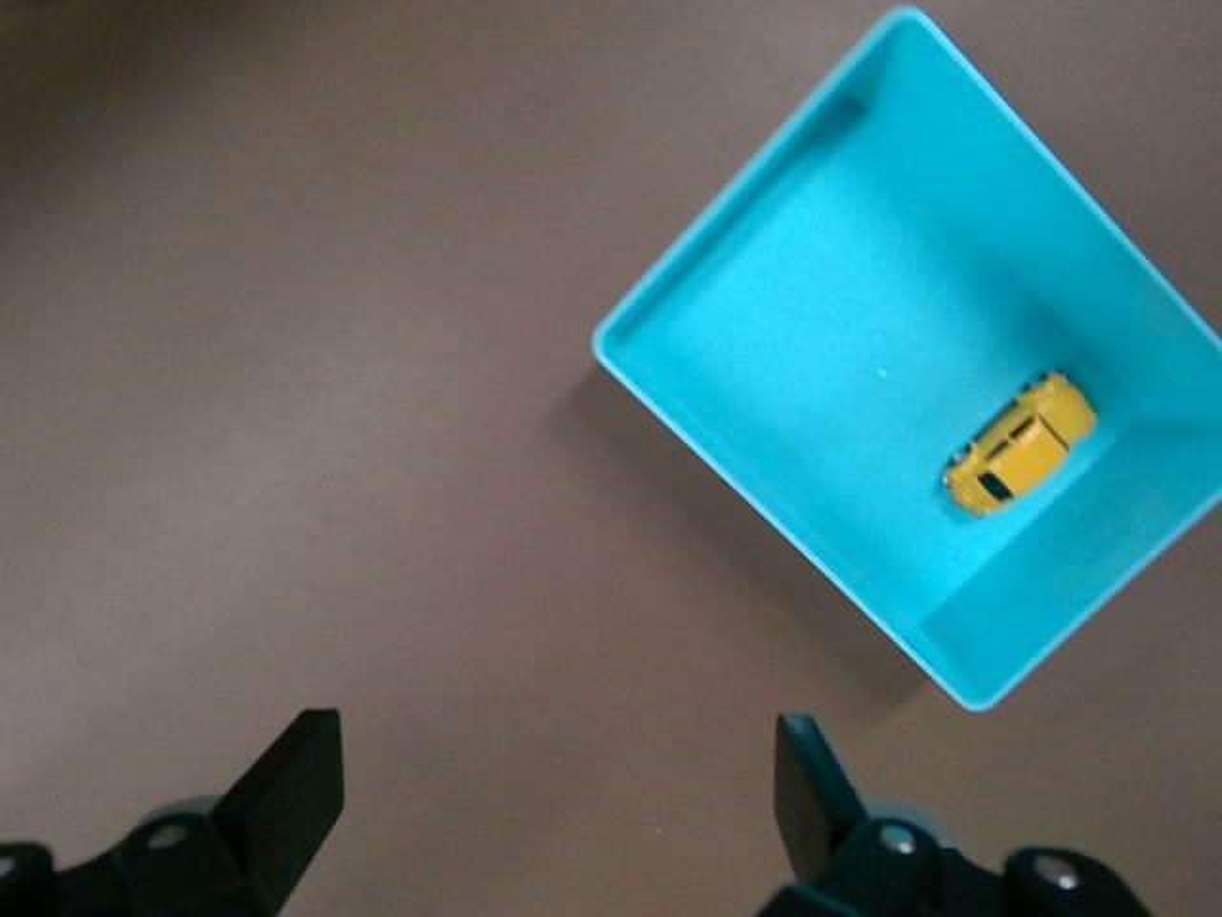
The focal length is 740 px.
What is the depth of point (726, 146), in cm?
48.0
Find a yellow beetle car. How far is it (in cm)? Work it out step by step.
Location: (1033, 434)
Opposite edges: (960, 504), (1079, 391)
Apparent size = √((1079 - 960)² + (504 - 391)²) = 164 px
Physical size ≈ 10.5 cm
Distance from the camera = focal length × physical size / apparent size = 740 × 10.5 / 164 = 47.4 cm
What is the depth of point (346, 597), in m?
0.532
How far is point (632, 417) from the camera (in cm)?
51.0
